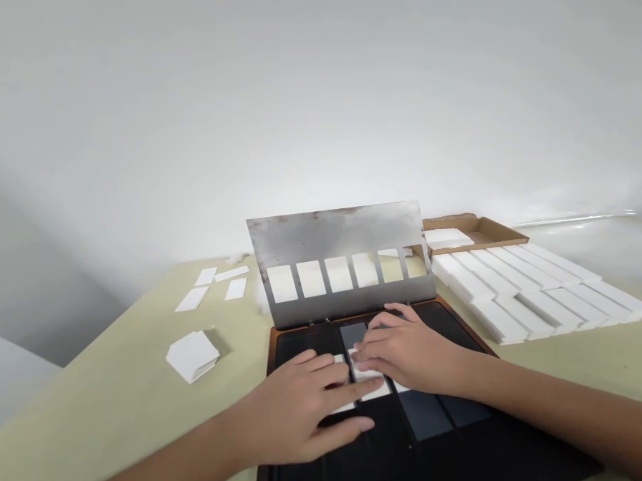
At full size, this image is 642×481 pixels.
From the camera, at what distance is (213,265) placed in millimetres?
649

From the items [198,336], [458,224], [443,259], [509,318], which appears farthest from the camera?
[458,224]

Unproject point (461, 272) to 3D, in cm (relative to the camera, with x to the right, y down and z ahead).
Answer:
(27.6, 8.5, 41.5)

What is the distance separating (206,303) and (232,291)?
0.174 feet

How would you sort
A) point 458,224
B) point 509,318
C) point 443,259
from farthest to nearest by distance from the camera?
point 458,224 > point 443,259 > point 509,318

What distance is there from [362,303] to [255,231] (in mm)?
237

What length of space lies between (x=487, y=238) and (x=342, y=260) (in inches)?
18.70

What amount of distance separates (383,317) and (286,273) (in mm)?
173

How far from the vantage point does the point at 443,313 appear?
0.368m

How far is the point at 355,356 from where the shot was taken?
315mm

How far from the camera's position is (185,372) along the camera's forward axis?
370 millimetres

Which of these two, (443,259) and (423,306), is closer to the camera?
(423,306)

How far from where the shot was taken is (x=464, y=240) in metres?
0.564

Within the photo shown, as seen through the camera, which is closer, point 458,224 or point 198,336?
point 198,336

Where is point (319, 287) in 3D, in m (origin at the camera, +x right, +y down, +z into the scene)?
(-0.001, 0.103, 0.382)

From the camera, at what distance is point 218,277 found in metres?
0.599

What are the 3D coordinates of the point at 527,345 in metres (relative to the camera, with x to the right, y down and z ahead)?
(0.301, 0.207, 0.299)

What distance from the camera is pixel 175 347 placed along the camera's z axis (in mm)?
409

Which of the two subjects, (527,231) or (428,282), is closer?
(428,282)

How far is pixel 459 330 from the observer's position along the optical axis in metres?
0.335

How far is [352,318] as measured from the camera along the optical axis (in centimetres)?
39.0

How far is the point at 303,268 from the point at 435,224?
0.427m

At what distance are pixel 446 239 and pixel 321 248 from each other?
0.380 m
